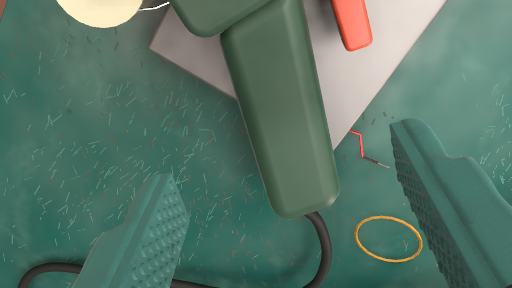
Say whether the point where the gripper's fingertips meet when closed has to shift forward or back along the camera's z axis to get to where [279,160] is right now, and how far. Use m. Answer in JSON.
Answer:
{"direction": "forward", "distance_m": 0.059}

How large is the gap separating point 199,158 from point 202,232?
5.3 cm

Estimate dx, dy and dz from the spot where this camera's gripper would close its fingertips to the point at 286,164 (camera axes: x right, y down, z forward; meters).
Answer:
(0.005, -0.001, 0.059)

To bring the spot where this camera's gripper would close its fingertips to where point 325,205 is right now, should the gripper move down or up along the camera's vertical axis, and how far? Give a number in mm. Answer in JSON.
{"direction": "down", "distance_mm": 20}

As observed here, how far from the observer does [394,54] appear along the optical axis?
0.727 ft

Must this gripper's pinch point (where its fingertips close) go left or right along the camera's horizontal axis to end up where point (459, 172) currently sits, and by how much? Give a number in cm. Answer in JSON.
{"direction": "right", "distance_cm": 3.8}

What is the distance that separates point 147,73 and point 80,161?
0.235 ft

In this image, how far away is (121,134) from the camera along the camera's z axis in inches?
10.55

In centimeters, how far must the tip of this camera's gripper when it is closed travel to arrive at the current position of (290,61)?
5.9

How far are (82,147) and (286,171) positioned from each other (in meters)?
0.131

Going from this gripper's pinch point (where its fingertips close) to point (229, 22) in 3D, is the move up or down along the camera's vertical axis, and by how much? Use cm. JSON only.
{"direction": "up", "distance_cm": 5.9}

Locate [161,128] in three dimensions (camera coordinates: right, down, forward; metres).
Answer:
(-0.054, -0.009, 0.265)

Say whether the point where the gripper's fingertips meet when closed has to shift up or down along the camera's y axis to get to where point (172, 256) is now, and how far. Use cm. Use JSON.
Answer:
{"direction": "down", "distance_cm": 2.4}

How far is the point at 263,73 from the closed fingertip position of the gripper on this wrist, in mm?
57

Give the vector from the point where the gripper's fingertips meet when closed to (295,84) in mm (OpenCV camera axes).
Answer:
(8, -35, 43)

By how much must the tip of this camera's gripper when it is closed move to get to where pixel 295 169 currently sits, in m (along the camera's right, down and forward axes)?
(0.009, 0.002, 0.060)

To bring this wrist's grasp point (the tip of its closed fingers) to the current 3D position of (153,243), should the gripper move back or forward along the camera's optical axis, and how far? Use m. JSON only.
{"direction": "back", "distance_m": 0.027}

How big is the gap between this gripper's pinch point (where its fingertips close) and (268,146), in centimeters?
5.7

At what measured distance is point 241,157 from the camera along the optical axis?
0.888 ft

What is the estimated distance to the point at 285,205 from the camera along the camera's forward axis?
221mm
